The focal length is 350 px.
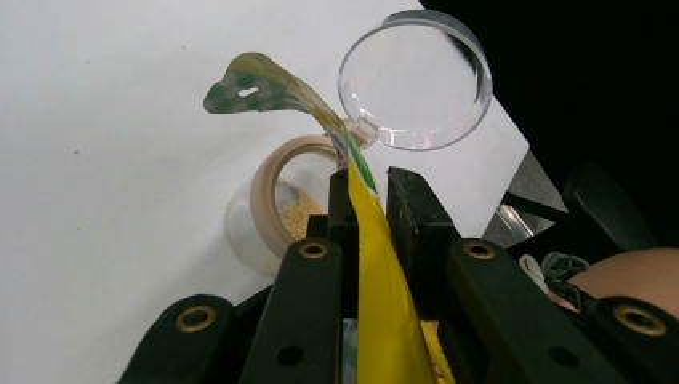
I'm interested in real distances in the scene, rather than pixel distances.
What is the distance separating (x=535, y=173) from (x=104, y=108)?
1.638 m

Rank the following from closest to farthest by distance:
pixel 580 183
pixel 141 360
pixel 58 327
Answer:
pixel 141 360 < pixel 58 327 < pixel 580 183

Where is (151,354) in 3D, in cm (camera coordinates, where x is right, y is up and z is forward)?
(-2.9, -2.5, 5.2)

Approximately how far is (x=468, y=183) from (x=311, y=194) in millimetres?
203

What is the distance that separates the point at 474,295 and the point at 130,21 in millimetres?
313

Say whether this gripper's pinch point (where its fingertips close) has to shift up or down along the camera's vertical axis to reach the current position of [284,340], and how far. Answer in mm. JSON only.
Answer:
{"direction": "down", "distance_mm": 21}

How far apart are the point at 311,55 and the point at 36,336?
11.79 inches

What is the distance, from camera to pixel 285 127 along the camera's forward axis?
0.309 m

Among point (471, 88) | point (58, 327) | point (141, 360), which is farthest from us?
point (58, 327)

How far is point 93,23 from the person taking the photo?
9.95 inches

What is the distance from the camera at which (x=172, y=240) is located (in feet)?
0.798

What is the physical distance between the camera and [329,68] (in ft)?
1.147

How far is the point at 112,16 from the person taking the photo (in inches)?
10.25

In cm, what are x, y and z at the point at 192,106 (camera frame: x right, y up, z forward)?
(-11.6, 6.8, 27.3)

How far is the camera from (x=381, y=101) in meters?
0.202

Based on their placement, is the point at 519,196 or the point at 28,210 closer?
the point at 28,210

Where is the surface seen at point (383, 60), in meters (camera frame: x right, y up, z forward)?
(0.023, 0.069, 0.180)

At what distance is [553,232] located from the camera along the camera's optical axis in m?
0.449

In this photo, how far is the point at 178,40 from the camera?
0.280 m

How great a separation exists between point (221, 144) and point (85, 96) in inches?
3.73

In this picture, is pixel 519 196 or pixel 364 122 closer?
pixel 364 122

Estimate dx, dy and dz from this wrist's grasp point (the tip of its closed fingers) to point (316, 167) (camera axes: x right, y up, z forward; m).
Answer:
(-0.031, 0.025, 0.203)

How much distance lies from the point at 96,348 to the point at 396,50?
244mm

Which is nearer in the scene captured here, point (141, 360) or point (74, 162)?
point (141, 360)

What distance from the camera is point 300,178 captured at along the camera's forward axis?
304 millimetres

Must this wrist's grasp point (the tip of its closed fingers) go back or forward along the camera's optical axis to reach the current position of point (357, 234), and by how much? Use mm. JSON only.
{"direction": "back", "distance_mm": 27}

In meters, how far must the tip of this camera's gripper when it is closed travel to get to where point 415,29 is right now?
0.095
